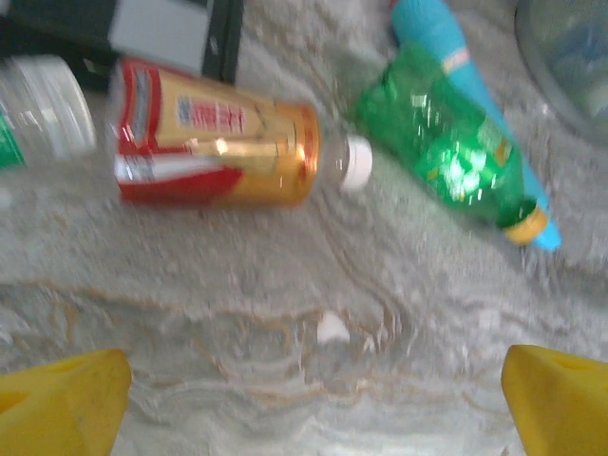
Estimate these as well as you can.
Input: How far ahead of your fingertips is the orange-labelled bottle at (218, 142), counting only the way the gripper faces (cm)? Use a full sentence.
Output: The approach depth from the fingertips to the orange-labelled bottle at (218, 142) is about 9.1 centimeters.
Input: How do I get my jaws over to the green bottle at (451, 152)? Need all three directions. (Unit: cm) Use a full sentence.
Output: The gripper-frame move from the fingertips to the green bottle at (451, 152) is 8.8 centimeters right, 1.4 centimeters up and 16.6 centimeters forward.
Input: in gripper frame, up/down to the orange-labelled bottle at (218, 142) (cm)? Use a full sentence.
Output: To line the gripper up with the orange-labelled bottle at (218, 142) in its own frame, it must move 3.6 centimeters up.
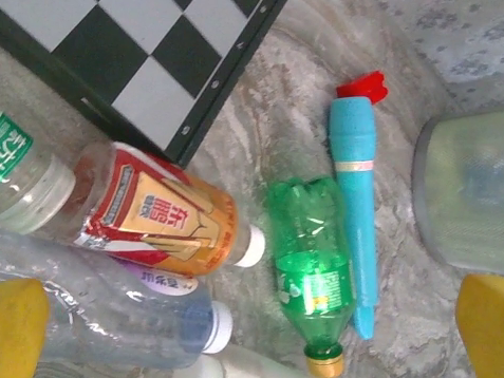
Input: How far ahead of your fingertips is the chessboard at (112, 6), counting only the way the gripper faces (cm)? Use a full sentence.
Output: The approach depth from the fingertips to the chessboard is about 17.0 centimeters.
Input: in gripper frame, up/down to the chessboard (cm)? Use a full sentence.
Output: To line the gripper up with the chessboard in its own frame, it must move 4.2 centimeters up.
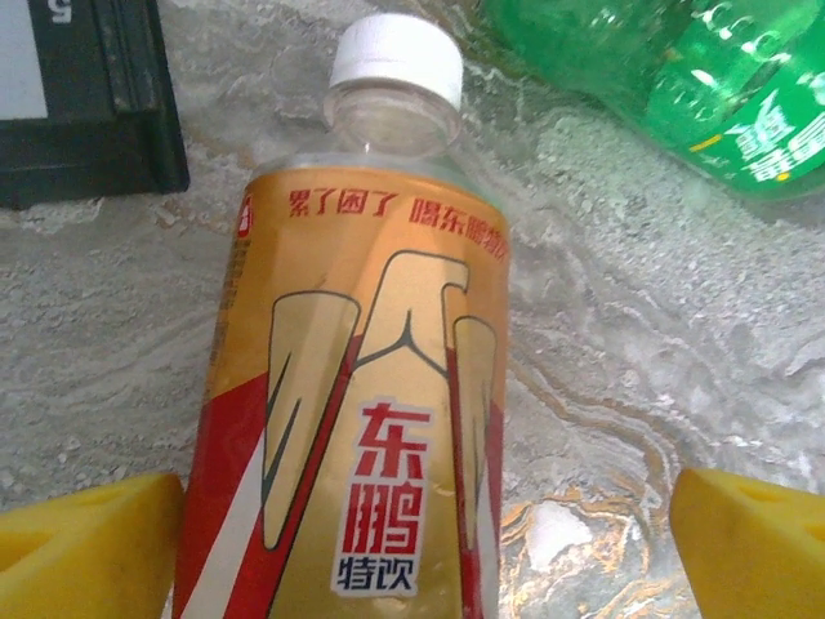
Input: How far ahead of your fingertips is the white cap at (400, 54), counting only the way the gripper faces (cm)? Use a full sentence.
Output: The approach depth from the fingertips to the white cap at (400, 54) is about 4.4 centimeters.
Input: in gripper frame, up/down to the white cap at (400, 54) (cm)? Use a full sentence.
Output: To line the gripper up with the white cap at (400, 54) in its own frame, it must move 7.4 centimeters up.
